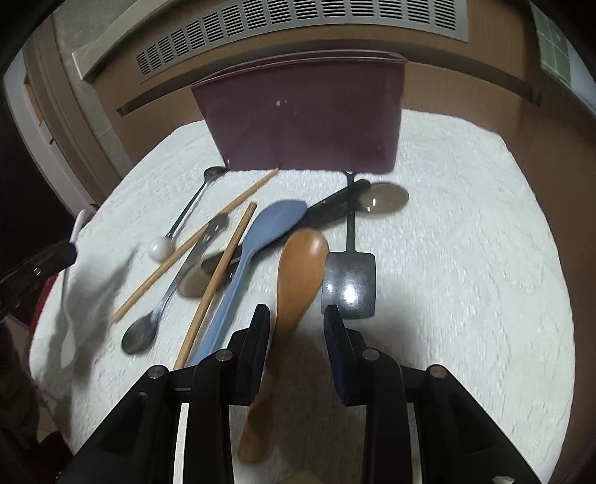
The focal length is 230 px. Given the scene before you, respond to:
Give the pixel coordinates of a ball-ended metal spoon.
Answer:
[161, 249]

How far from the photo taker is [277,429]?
0.09 m

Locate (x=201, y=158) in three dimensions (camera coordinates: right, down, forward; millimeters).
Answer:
(-126, -125, 268)

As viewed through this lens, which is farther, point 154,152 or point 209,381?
point 154,152

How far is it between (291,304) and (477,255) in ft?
0.45

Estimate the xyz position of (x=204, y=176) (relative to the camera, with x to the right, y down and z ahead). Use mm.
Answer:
(-104, -86, 233)

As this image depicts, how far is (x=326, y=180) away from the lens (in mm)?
197

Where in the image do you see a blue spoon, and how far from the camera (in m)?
(261, 238), 0.147 m

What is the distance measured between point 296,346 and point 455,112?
1.221 feet

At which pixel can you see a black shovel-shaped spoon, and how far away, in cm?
(348, 276), 13.4 cm

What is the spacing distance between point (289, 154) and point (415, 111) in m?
0.23

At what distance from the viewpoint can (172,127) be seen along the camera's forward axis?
40.3 centimetres

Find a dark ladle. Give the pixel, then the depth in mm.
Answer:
(384, 196), 165 mm

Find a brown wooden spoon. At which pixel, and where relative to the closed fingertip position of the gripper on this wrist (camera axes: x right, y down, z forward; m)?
(298, 268), offset (0.000, -0.027, 0.010)

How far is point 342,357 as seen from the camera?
0.257ft

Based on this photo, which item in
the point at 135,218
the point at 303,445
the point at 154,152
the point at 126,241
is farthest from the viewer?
the point at 154,152

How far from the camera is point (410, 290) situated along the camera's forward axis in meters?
0.13

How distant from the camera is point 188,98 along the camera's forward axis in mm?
338

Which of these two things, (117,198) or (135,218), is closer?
(135,218)

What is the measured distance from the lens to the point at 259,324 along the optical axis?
101mm

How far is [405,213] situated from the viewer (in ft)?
0.53
